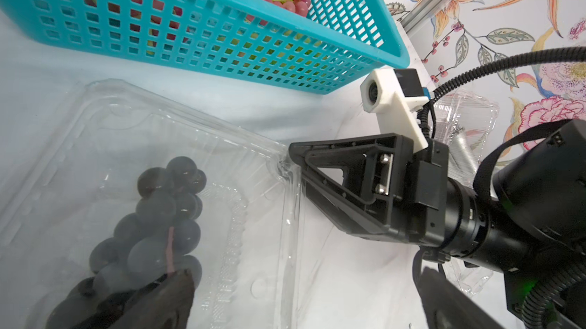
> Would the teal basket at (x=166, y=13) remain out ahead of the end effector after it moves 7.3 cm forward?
Yes
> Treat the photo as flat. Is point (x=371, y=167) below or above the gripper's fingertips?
Above
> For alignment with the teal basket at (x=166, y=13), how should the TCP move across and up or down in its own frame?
Left 8.8 cm / up 9.3 cm
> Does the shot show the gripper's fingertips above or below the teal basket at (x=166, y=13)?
Below
